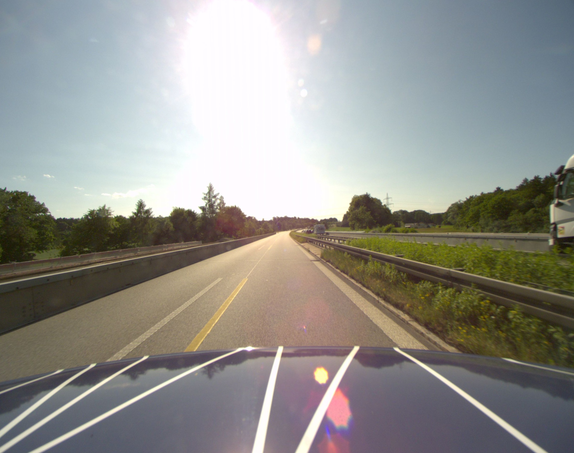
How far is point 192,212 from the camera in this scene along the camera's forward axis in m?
69.7

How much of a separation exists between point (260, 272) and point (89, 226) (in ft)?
133

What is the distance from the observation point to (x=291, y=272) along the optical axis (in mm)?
8917

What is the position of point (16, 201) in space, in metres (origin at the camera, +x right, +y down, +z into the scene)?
(-71.85, -6.51, 57.42)

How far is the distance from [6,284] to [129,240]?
40919mm

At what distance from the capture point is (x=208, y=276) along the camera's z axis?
333 inches

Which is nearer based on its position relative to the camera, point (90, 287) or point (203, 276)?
point (90, 287)

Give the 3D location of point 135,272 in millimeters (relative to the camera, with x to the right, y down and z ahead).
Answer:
(-4800, 1441, 6883)

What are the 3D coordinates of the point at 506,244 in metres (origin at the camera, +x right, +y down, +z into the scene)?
(11.15, 0.93, 11.78)

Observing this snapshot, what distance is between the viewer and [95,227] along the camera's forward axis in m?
35.3

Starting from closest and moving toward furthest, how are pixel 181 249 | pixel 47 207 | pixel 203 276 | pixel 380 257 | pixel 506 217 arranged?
pixel 380 257 → pixel 203 276 → pixel 181 249 → pixel 47 207 → pixel 506 217

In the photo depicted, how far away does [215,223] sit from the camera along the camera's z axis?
144ft

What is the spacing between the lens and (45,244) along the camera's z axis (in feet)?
218

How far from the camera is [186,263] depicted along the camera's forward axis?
412 inches

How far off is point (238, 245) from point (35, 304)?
19129mm

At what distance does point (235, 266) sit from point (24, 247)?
280 feet

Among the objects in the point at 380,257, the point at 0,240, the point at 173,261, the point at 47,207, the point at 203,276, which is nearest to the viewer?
the point at 380,257

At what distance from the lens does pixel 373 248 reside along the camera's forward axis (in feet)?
25.9

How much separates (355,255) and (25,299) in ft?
27.5

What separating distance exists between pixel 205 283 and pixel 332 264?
16.4ft

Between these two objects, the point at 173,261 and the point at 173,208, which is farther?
the point at 173,208

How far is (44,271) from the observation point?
10251 mm

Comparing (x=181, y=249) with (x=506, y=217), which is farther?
(x=506, y=217)
